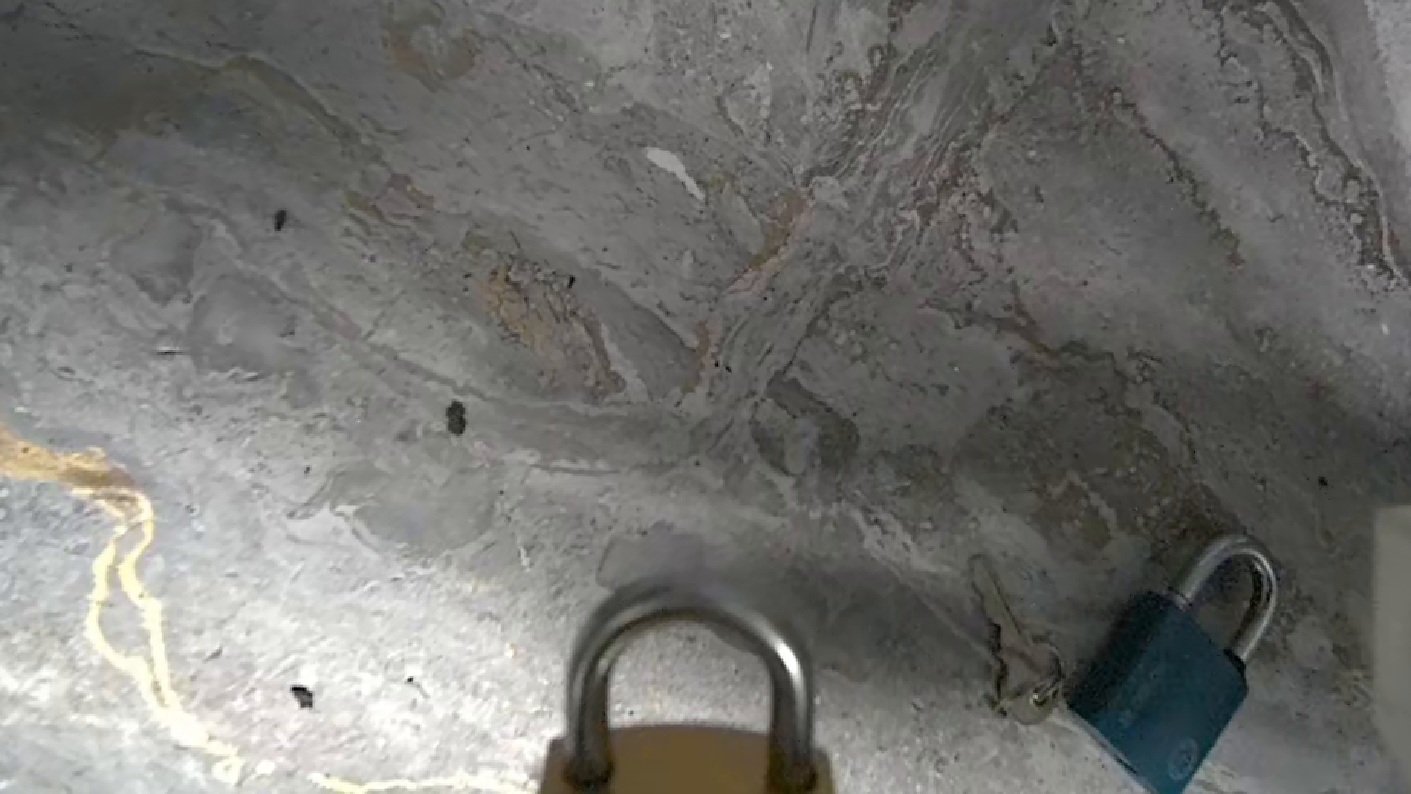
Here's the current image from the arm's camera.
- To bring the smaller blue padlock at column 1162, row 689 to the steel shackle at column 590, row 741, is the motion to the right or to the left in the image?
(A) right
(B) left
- (B)
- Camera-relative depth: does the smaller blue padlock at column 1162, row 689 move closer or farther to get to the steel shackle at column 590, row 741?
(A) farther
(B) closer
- (B)
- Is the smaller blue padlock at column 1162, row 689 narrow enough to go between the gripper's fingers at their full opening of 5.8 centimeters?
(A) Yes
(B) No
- (A)
